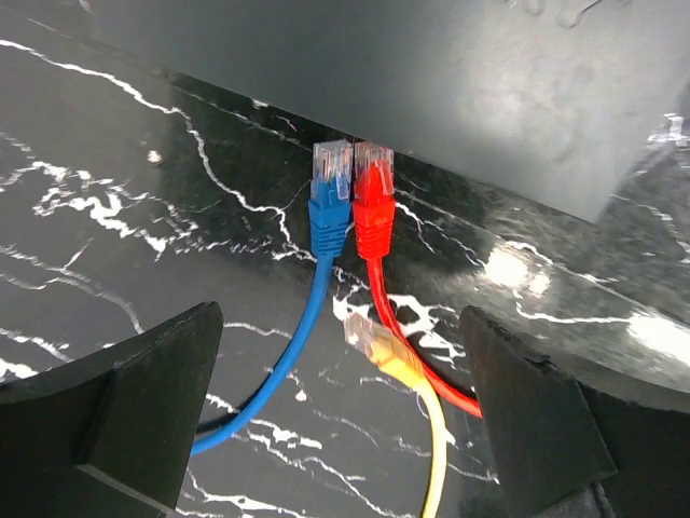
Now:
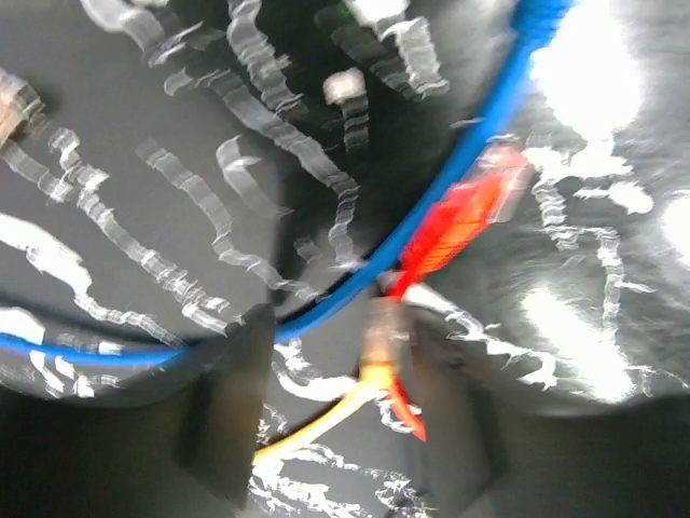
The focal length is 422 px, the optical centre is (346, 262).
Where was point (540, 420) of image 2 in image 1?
on the gripper
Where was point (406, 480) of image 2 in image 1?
out of view
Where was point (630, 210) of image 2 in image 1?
[318, 448]
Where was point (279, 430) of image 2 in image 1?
out of view
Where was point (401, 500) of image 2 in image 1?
out of view
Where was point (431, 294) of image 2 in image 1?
[260, 503]
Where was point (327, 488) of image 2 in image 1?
out of view
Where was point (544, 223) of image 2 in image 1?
[284, 462]
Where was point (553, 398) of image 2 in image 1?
on the gripper
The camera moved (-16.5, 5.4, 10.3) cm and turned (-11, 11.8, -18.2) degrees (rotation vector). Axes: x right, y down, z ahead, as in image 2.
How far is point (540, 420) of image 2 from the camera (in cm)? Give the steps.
Match in image 1: it moves with the camera, so can't triangulate
Depth by eye ≈ 5.3 cm
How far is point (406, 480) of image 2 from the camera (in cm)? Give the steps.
Match in image 1: out of view, so can't triangulate
Depth by eye ≈ 21.7 cm
